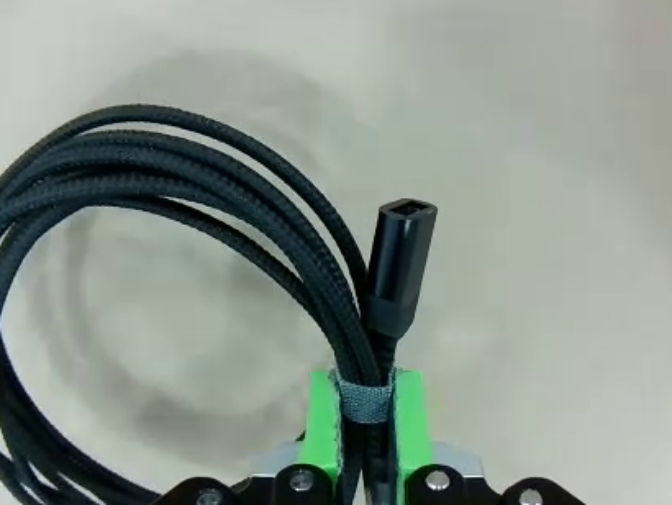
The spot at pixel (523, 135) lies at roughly 176 mm from the camera.
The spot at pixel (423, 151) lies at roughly 178 mm from the camera.
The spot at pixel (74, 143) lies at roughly 128 mm from the camera.
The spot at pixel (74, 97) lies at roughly 172 mm from the camera.
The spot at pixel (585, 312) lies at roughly 192 mm from the camera.
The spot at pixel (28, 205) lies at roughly 127 mm from the camera.
